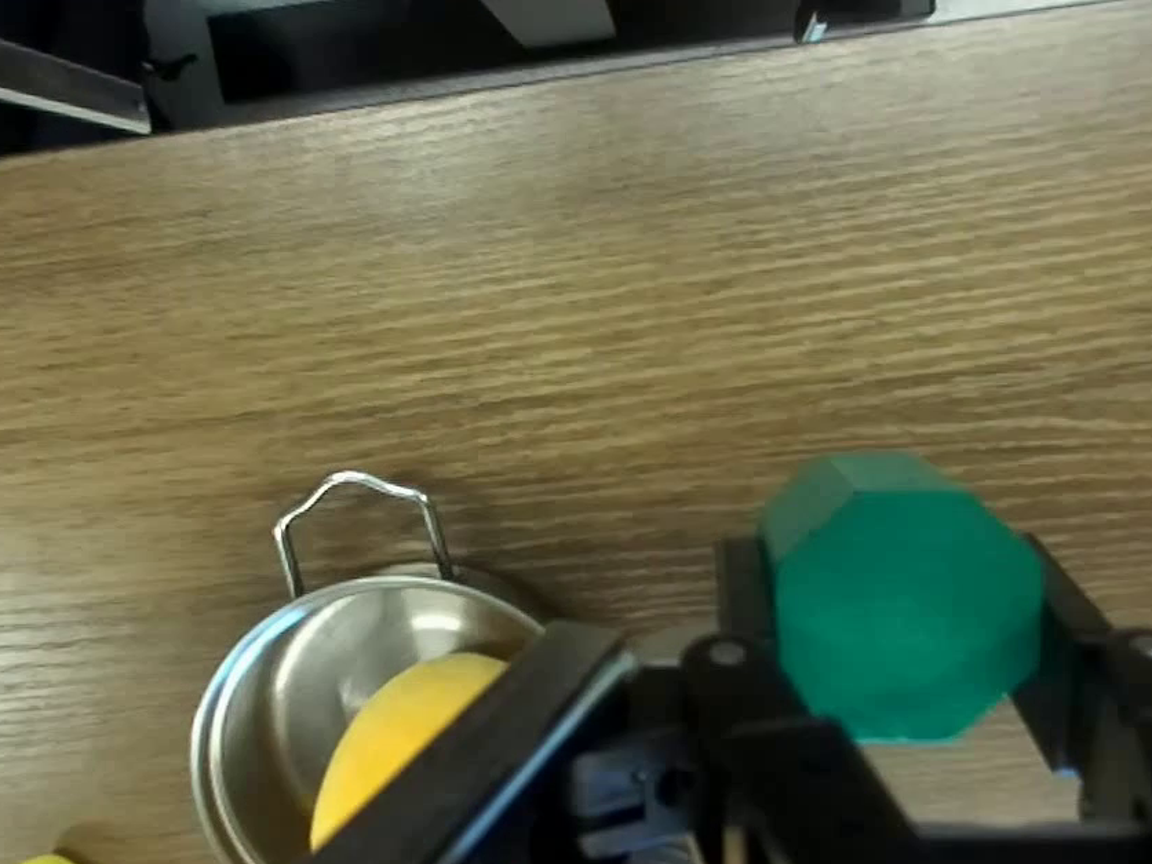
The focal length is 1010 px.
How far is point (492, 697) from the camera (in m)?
0.116
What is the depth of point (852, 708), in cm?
14.6
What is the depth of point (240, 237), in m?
0.242
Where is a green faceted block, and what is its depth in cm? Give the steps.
Position in the image: (918, 619)
Edges: (772, 603), (1042, 592)
Size in pixels = sqrt((1042 - 772)^2 + (603 - 592)^2) = 270 px
True size: about 3.9 cm
Depth = focal length * true size / size in pixels = 1010 * 3.9 / 270 = 14.6 cm
